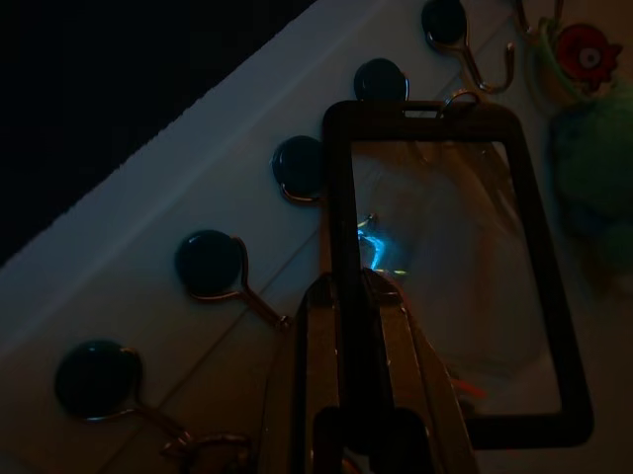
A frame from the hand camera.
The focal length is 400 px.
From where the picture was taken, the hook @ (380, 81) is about 14 cm away.
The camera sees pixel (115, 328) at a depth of 11 cm.
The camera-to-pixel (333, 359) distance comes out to 7 cm.
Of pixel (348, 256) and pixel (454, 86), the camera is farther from pixel (454, 86).
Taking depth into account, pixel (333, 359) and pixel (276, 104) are 9 cm apart.
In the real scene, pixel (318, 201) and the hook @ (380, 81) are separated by 5 cm, point to point.
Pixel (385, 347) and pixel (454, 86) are 13 cm apart.
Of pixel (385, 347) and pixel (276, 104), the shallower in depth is pixel (385, 347).
